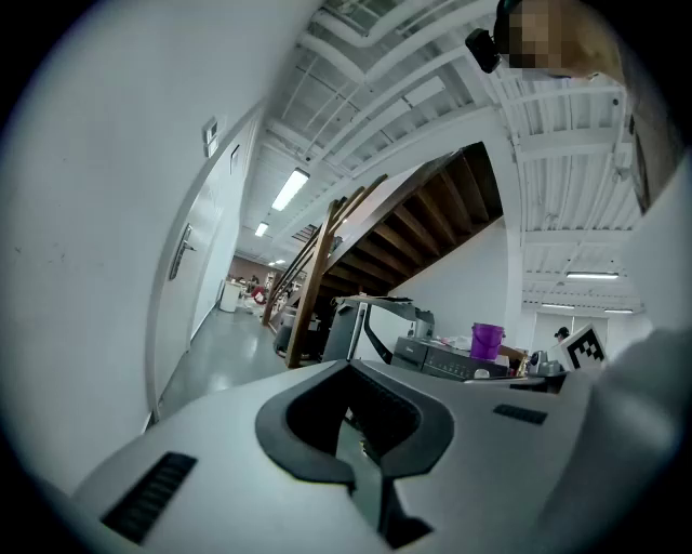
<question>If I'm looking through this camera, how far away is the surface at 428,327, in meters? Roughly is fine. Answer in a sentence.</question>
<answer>From the lens, the surface at 428,327 is about 1.69 meters away.</answer>
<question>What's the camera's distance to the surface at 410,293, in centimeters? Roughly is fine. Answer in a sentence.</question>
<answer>Measured from the camera, the surface at 410,293 is 233 centimeters away.</answer>
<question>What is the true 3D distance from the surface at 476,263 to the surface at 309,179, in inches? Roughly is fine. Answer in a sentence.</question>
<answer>distance from the surface at 476,263 to the surface at 309,179 is roughly 100 inches</answer>
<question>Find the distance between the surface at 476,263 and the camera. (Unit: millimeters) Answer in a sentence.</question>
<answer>The camera sees the surface at 476,263 at a depth of 1700 millimeters.</answer>
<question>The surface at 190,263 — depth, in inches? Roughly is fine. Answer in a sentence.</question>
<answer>The surface at 190,263 appears at a camera distance of 39 inches.</answer>
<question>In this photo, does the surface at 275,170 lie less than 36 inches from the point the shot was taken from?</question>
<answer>No</answer>
